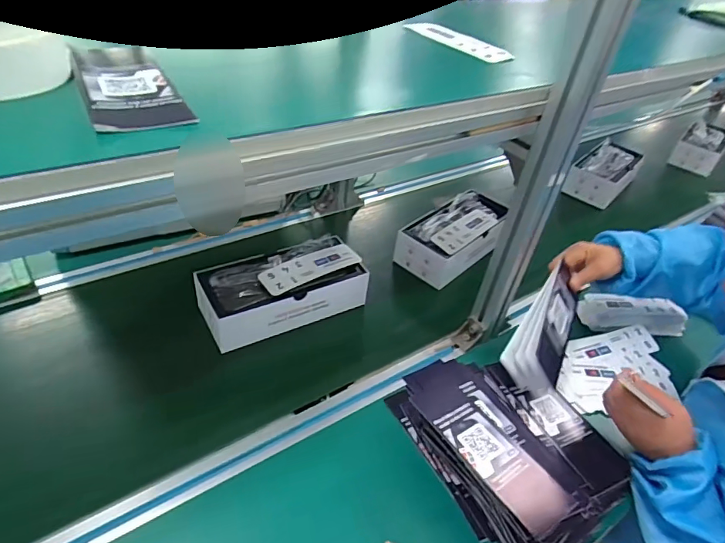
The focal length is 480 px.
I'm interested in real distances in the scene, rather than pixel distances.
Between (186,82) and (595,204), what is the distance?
96.9 cm

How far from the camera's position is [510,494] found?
20.37 inches

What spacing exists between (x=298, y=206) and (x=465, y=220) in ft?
1.211

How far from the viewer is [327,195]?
106.0 cm

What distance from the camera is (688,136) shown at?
143.6 centimetres

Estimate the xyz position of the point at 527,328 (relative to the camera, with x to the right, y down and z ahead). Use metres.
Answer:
(0.225, 0.077, 0.652)

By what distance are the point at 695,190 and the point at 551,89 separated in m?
1.067

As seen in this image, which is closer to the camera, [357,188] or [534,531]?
[534,531]

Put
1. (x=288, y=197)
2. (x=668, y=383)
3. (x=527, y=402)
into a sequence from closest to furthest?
(x=527, y=402)
(x=668, y=383)
(x=288, y=197)

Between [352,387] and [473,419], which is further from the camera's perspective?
[352,387]

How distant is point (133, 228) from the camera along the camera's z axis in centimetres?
89.5

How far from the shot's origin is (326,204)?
3.485 feet

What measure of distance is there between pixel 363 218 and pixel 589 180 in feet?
1.870

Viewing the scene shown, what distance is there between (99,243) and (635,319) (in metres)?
0.980

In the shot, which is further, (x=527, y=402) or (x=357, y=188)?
(x=357, y=188)

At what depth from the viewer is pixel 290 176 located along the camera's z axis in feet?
1.826

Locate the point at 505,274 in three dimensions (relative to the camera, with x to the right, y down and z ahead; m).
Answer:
(0.216, 0.004, 0.725)

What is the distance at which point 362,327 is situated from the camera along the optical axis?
2.721 feet

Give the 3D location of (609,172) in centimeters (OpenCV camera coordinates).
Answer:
(63.6, -25.5, 123.4)

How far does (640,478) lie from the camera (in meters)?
0.602

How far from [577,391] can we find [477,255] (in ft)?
1.025

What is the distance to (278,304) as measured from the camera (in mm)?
740

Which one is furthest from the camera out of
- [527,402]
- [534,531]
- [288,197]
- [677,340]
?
[288,197]
